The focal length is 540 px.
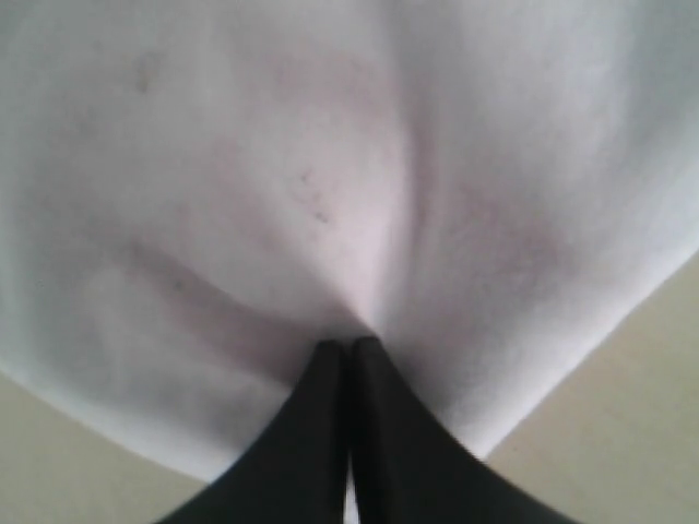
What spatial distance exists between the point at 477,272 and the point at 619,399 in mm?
47

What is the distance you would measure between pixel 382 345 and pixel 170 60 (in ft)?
0.241

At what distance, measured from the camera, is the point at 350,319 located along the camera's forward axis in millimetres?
117

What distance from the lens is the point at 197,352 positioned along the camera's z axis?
119 millimetres

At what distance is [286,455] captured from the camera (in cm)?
7.4

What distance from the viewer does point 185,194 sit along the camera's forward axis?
0.113m

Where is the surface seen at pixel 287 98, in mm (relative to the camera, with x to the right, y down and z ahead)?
(-12, -28, 108)

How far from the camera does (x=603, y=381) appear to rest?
0.412 ft

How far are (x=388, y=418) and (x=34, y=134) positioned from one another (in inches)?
3.46

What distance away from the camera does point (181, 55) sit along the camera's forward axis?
10.6 centimetres

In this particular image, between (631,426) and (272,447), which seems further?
(631,426)

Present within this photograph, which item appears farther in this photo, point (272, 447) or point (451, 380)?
point (451, 380)

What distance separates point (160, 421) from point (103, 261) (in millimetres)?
39

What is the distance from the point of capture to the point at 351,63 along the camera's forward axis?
106 mm

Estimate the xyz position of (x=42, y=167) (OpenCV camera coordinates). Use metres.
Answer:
(-0.062, -0.015, 0.110)

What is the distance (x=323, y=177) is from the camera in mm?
111
